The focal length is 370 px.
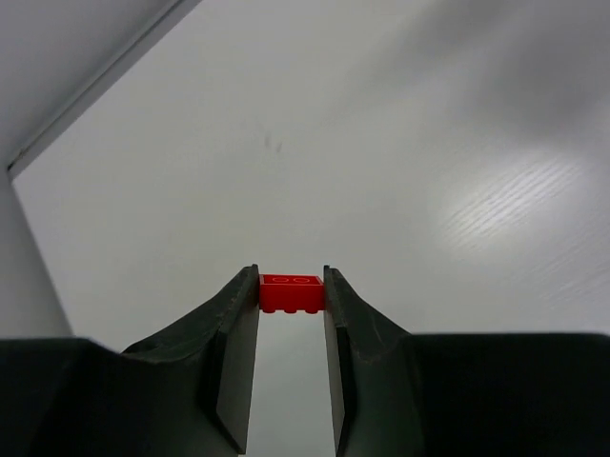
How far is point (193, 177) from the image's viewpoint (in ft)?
1.445

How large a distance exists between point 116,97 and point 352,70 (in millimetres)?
320

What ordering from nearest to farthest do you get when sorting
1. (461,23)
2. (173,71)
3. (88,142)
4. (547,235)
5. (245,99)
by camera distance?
(547,235) < (461,23) < (245,99) < (173,71) < (88,142)

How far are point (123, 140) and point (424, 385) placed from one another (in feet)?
1.744

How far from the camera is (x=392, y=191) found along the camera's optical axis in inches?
14.36

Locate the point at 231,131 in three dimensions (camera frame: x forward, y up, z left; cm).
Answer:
(43.2, 11.2, 9.0)

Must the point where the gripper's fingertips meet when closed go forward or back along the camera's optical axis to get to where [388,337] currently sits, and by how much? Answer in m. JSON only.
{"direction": "back", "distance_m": 0.071}

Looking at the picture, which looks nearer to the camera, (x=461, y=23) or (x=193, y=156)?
(x=461, y=23)

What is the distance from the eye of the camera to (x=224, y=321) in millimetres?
90

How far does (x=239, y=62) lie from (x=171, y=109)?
0.343 ft

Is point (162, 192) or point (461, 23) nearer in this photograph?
point (461, 23)

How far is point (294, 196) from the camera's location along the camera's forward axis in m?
0.397

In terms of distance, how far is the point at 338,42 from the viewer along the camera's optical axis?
40.2 cm

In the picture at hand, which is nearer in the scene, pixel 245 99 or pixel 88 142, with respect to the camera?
pixel 245 99

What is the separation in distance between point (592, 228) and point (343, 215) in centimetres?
21.3

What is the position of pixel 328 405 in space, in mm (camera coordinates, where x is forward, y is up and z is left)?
(361, -171, -19)

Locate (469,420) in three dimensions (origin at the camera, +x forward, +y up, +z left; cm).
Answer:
(3.0, -1.5, -1.3)

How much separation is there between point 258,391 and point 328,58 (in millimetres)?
362

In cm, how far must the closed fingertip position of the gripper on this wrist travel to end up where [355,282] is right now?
22.6

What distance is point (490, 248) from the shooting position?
1.087ft

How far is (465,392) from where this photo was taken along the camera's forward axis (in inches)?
1.21

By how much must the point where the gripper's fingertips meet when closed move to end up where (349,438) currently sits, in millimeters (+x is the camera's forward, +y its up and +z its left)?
(-76, -23, -15)

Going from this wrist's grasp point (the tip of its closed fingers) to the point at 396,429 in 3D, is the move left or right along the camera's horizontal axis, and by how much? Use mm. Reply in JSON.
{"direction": "right", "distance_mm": 16}

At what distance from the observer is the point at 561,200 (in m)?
0.318

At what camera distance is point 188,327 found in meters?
0.086

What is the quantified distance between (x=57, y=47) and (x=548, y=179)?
0.603m

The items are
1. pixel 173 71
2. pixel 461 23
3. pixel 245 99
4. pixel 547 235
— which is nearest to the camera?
pixel 547 235
